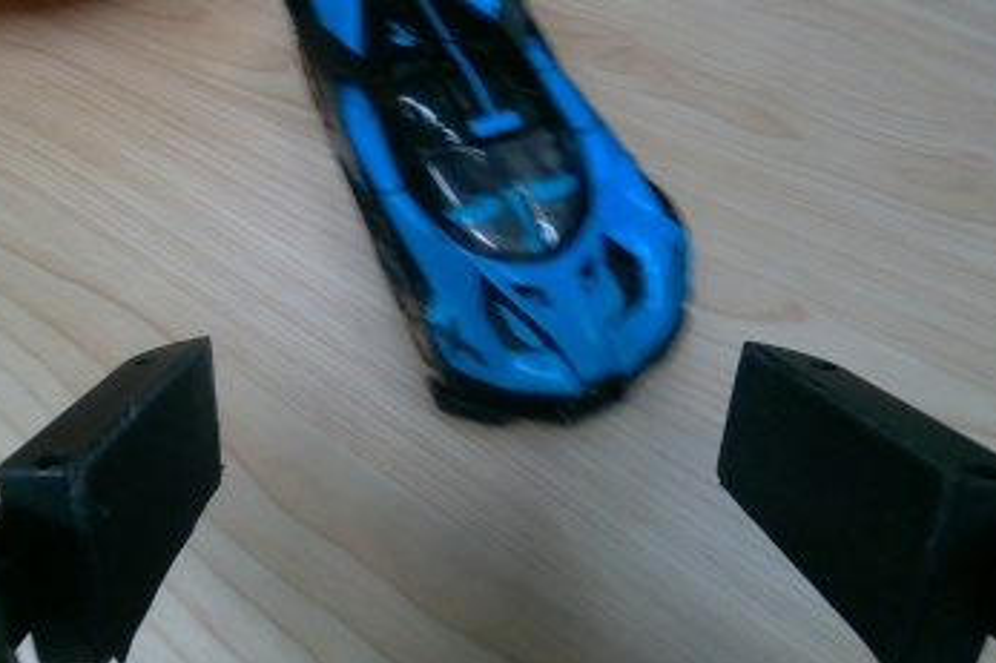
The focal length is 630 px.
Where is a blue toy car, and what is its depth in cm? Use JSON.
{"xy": [526, 231], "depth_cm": 14.2}
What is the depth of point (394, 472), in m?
0.145
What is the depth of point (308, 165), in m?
0.184
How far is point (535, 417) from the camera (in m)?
0.147
